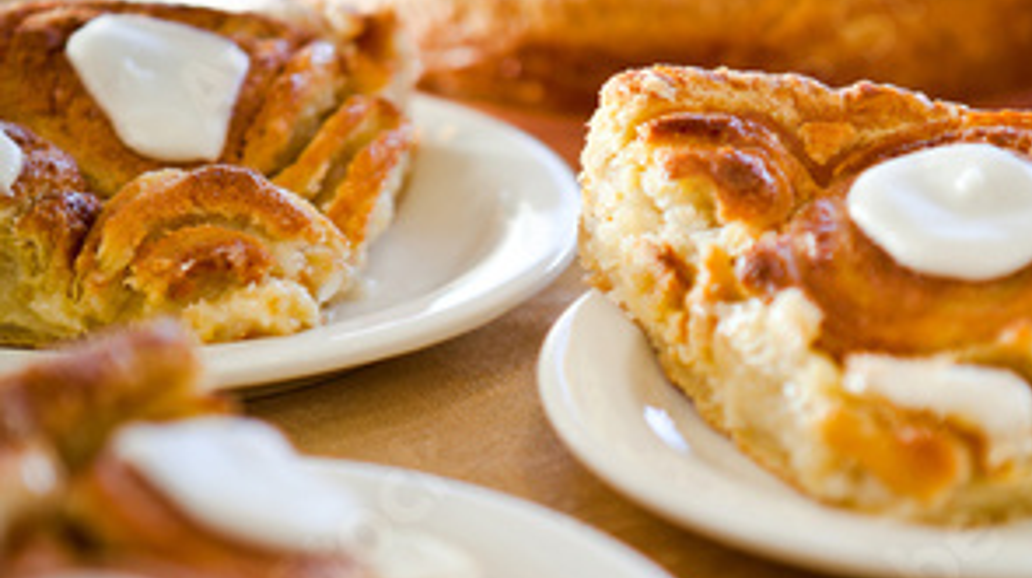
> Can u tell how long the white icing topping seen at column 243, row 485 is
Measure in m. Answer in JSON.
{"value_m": 0.046}
